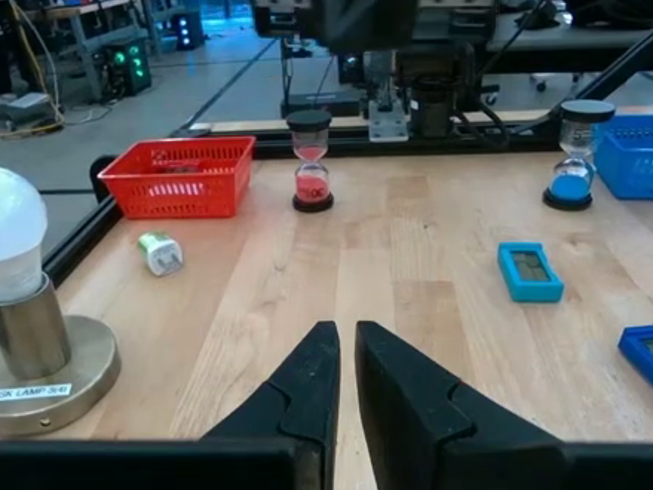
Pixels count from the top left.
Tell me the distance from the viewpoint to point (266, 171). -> About 627 mm
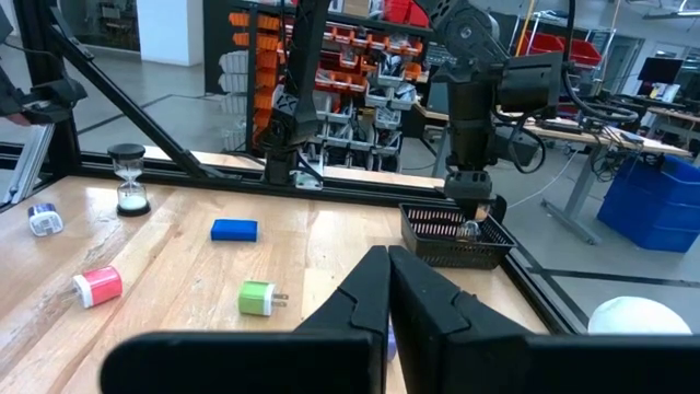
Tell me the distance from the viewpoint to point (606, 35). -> About 4579 mm
